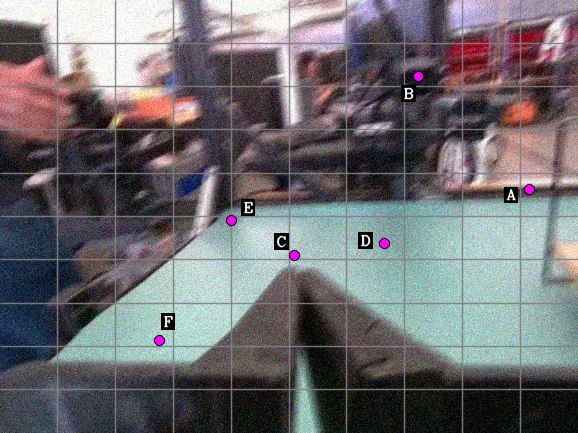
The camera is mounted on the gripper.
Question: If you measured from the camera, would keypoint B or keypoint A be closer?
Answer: keypoint B

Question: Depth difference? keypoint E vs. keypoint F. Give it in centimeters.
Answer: 36.3 cm

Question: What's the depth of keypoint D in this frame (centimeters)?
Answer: 58.8 cm

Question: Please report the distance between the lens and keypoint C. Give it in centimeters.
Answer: 58.4 cm

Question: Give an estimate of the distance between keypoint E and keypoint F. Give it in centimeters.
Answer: 38.5 cm

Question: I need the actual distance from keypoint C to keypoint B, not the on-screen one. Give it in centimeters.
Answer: 31.2 cm

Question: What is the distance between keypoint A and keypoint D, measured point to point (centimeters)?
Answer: 35.3 cm

